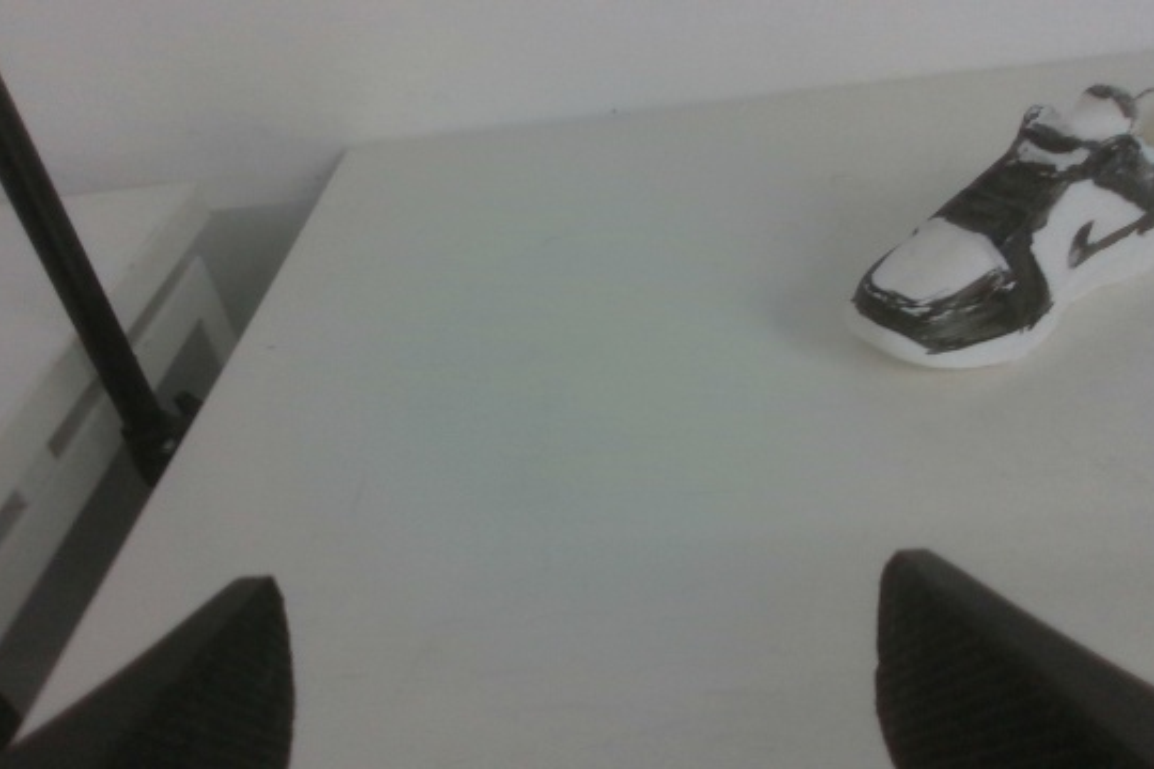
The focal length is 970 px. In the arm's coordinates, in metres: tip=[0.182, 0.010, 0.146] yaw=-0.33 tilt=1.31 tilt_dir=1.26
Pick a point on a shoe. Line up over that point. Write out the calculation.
Shoe: pixel (1026, 231)
Spot straight below the gripper: below the picture
Error right in the picture: about 0.157 m
Error up in the picture: about 0.236 m
Picture right, in the arm's axes = (cos(yaw), sin(yaw)) = (cos(-0.33), sin(-0.33)) = (0.946, -0.324)
Picture up, in the arm's axes = (-sin(yaw), cos(yaw)) = (0.324, 0.946)
Move = error right * picture right + error up * picture up = 0.157 * (0.946, -0.324) + 0.236 * (0.324, 0.946) = (0.225, 0.172) m
Goal = tip + move = (0.182, 0.010) + (0.225, 0.172) = (0.407, 0.182) m
Length of the move = sqrt(0.225^2 + 0.172^2) = 0.283 m
Lined up to begin with (within 0.02 m)? 0.283 >= 0.02, so no
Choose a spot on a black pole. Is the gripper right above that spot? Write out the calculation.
Black pole: pixel (52, 236)
Spot straight below the gripper: below the picture
Error right in the picture: about -0.234 m
Error up in the picture: about 0.307 m
Picture right, in the arm's axes = (cos(yaw), sin(yaw)) = (cos(-0.33), sin(-0.33)) = (0.946, -0.324)
Picture up, in the arm's axes = (-sin(yaw), cos(yaw)) = (0.324, 0.946)
Move = error right * picture right + error up * picture up = -0.234 * (0.946, -0.324) + 0.307 * (0.324, 0.946) = (-0.122, 0.366) m
Goal = tip + move = (0.182, 0.010) + (-0.122, 0.366) = (0.060, 0.376) m
Length of the move = sqrt((-0.122)^2 + 0.366^2) = 0.386 m
Lined up (within 0.02 m)? 0.386 >= 0.02, so no
